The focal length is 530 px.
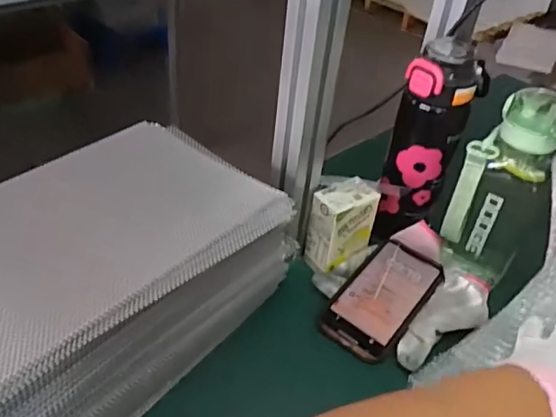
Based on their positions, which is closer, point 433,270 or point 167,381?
point 167,381

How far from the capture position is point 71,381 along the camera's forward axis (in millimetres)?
392

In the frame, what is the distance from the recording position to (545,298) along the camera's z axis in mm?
553

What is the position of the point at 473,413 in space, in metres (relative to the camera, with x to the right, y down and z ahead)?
(0.122, 0.128, 0.339)

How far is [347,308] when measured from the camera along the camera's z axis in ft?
1.924

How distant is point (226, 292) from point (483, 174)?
0.302 m

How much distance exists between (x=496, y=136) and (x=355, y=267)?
0.690 feet

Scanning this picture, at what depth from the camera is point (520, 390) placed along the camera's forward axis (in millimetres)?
369

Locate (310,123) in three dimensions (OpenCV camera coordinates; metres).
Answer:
(0.033, -0.085, 0.534)

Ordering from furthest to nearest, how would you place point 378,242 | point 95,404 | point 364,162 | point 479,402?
1. point 364,162
2. point 378,242
3. point 95,404
4. point 479,402

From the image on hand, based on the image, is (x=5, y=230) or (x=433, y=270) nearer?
(x=5, y=230)

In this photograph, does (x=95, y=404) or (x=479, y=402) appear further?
(x=95, y=404)

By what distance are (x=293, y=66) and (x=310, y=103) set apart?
3.8cm

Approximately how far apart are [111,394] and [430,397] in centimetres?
25.5

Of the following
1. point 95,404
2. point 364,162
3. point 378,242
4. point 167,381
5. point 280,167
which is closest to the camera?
point 95,404

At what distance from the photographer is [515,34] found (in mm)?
2633

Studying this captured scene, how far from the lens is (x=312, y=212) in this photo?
606 millimetres

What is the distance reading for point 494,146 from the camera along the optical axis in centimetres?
56.4

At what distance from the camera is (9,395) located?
352mm

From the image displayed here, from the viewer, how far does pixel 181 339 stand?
1.590ft

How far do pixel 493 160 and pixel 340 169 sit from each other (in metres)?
0.360

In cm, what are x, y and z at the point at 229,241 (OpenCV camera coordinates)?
(-4.4, 3.0, 48.0)

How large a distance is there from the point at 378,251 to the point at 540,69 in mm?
2356
